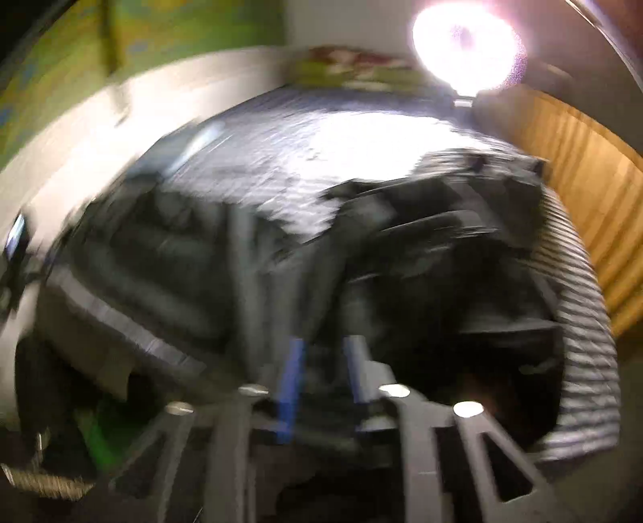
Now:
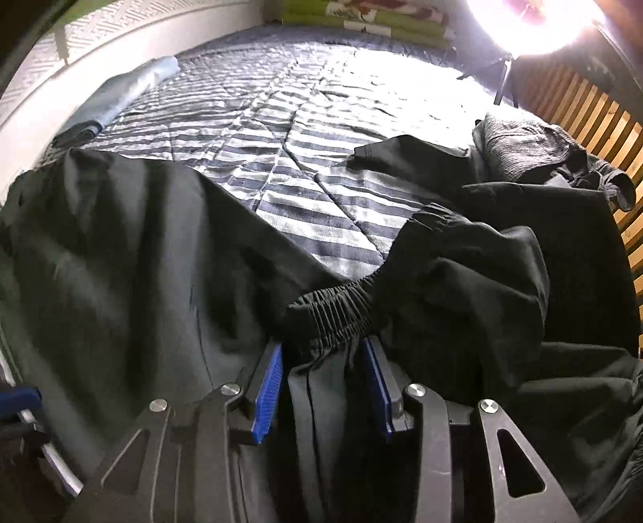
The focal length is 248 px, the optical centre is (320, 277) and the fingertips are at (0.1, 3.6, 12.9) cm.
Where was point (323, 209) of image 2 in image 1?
[294, 229]
